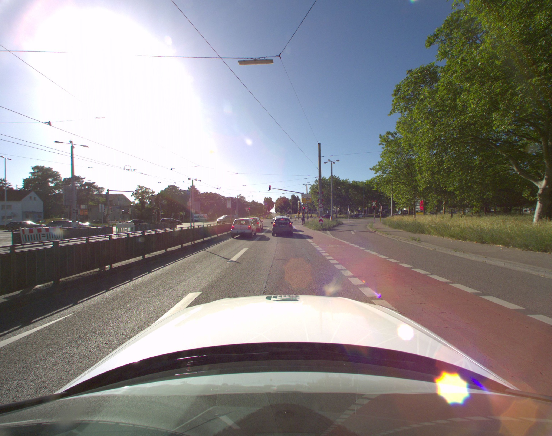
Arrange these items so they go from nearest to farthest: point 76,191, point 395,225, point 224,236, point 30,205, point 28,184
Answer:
point 224,236
point 395,225
point 76,191
point 30,205
point 28,184

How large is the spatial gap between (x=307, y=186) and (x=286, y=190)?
36.8 metres

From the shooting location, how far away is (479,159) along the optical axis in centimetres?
2122

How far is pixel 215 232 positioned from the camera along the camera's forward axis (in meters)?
15.7

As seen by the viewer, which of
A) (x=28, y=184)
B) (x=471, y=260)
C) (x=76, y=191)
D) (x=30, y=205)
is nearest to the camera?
(x=471, y=260)

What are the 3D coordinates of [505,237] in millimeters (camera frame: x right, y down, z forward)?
(9825, 882, 8984)

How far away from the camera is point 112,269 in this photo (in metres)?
5.81

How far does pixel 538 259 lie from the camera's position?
628 centimetres

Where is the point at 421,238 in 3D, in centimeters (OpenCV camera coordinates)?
(862, 131, 1252)

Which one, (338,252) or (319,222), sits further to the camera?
(319,222)

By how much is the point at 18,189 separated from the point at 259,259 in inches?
3859

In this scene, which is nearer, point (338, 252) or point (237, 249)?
point (338, 252)

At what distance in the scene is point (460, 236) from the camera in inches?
438

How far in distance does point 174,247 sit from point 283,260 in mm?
5864

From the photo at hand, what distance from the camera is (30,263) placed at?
13.5 feet

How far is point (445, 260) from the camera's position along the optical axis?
22.8ft

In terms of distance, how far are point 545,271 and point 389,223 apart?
18066 mm

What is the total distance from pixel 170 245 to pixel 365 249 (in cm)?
884

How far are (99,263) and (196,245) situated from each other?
18.0 feet

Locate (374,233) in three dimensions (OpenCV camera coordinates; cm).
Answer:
(828, 146, 1813)

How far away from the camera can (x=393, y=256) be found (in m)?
7.84

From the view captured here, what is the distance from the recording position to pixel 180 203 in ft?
239

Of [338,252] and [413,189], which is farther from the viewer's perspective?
[413,189]
